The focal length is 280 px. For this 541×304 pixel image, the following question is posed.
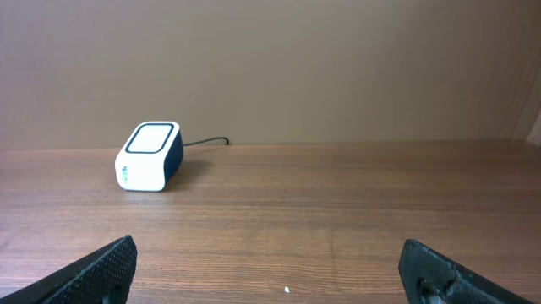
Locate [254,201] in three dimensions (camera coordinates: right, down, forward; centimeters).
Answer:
(-2.1, 8.0, 43.7)

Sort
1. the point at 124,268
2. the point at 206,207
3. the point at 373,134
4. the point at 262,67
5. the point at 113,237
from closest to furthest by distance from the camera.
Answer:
the point at 124,268
the point at 113,237
the point at 206,207
the point at 262,67
the point at 373,134

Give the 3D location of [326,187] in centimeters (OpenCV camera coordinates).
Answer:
(10.0, 6.1, 46.7)

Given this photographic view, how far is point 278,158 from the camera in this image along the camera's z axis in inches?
22.43

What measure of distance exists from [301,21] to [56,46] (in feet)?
1.647

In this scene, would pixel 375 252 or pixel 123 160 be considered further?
pixel 123 160

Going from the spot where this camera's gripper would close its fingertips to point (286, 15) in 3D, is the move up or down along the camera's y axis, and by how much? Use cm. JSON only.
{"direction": "up", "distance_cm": 29.2}

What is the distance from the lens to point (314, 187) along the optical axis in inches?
18.44

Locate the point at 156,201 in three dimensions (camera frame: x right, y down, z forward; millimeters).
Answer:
(-182, 83, 448)

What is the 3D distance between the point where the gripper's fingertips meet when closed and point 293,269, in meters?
0.244

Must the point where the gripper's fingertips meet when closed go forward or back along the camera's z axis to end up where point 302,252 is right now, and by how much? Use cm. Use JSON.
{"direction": "forward", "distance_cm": 24.1}

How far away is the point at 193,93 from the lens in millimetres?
594

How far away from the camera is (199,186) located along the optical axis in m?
0.486

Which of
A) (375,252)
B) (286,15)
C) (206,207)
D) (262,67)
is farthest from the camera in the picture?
(262,67)

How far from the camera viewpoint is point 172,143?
0.486m

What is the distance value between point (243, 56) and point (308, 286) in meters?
0.438

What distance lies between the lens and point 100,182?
0.510 metres

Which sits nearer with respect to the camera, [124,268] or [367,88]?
[124,268]

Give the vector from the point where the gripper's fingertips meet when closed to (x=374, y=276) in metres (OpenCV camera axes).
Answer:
(0.117, 0.104, 0.206)

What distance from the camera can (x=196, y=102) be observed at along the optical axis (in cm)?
60.2

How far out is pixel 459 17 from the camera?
1.673ft

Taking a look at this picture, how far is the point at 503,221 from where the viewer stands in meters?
0.374

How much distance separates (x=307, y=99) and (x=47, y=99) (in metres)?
0.580

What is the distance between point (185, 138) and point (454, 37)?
597 mm

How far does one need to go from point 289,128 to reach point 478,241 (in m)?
0.391

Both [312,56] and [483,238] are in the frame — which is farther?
[312,56]

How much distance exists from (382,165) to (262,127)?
0.868 feet
